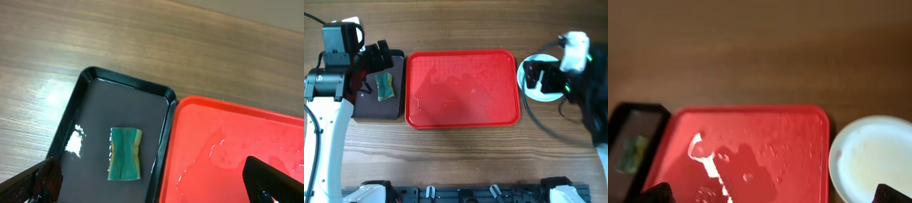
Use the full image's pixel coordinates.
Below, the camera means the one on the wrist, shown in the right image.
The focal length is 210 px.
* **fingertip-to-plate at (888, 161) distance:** 0.358 m
